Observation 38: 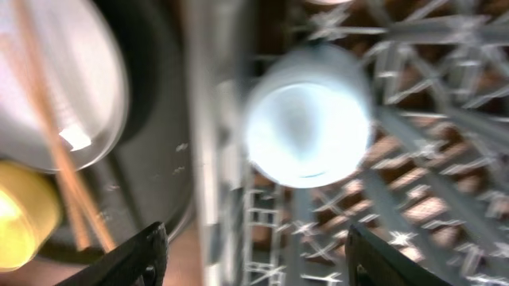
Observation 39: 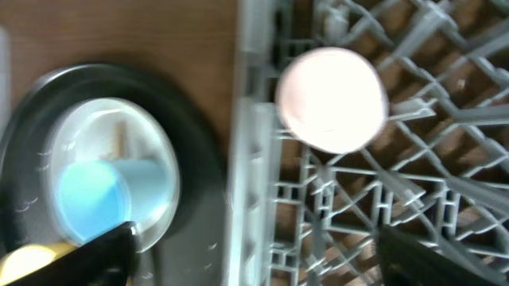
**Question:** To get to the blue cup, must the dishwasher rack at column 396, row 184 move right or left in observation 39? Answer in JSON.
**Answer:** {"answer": "left"}

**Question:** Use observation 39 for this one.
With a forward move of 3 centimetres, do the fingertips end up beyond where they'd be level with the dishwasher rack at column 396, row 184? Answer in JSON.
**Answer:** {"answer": false}

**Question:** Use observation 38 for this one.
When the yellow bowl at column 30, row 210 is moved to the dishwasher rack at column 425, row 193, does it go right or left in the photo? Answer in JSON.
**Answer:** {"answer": "right"}

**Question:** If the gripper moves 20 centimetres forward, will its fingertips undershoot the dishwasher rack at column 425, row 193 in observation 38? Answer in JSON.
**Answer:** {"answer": false}

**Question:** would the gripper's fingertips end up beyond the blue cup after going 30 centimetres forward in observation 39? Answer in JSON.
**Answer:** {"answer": true}

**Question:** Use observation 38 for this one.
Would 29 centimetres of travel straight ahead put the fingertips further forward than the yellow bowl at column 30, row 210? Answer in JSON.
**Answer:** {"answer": true}

